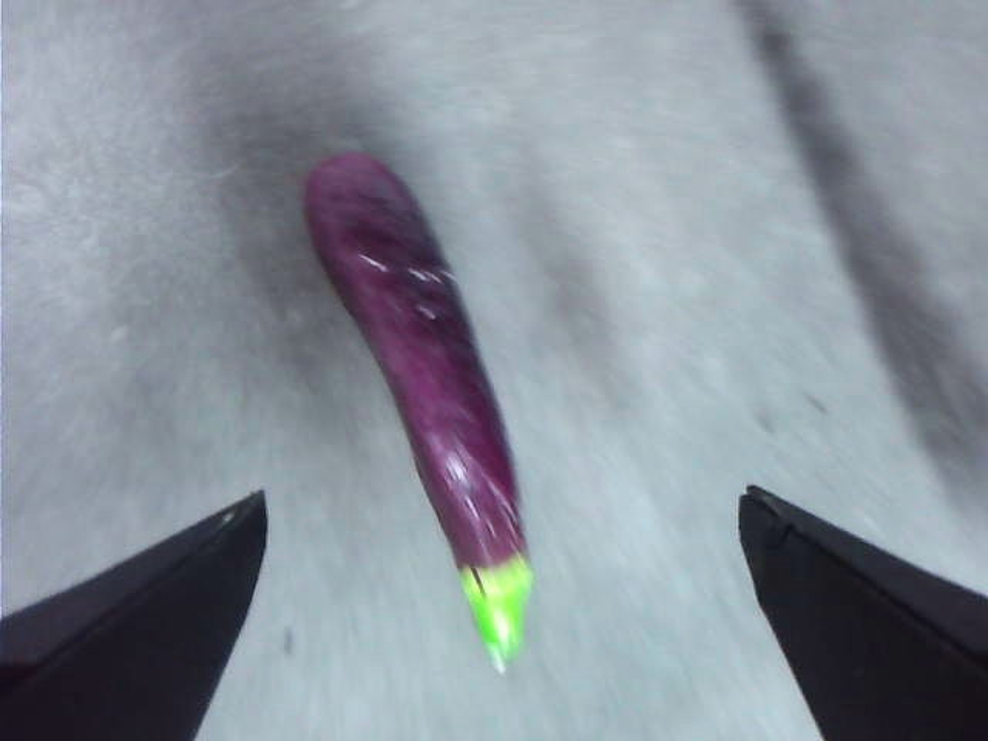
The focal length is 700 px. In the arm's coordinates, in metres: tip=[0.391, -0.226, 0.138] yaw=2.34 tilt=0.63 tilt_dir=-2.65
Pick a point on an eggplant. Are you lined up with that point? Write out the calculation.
Eggplant: at (386, 266)
Spot straight below the gripper: (445, 527)
Error right in the image ~ -0.023 m
Error up in the image ~ 0.081 m
Image right, in the arm's axes = (cos(yaw), sin(yaw)) = (cos(2.34), sin(2.34)) = (-0.696, 0.718)
Image up, in the arm's axes = (-sin(yaw), cos(yaw)) = (-0.718, -0.696)
Move = error right * image right + error up * image up = -0.023 * (-0.696, 0.718) + 0.081 * (-0.718, -0.696) = (-0.042, -0.073) m
Target = tip + move = (0.391, -0.226) + (-0.042, -0.073) = (0.349, -0.299) m
Length of the move = sqrt((-0.042)**2 + (-0.073)**2) = 0.084 m
Lined up (within 0.02 m)? 0.084 >= 0.02, so no
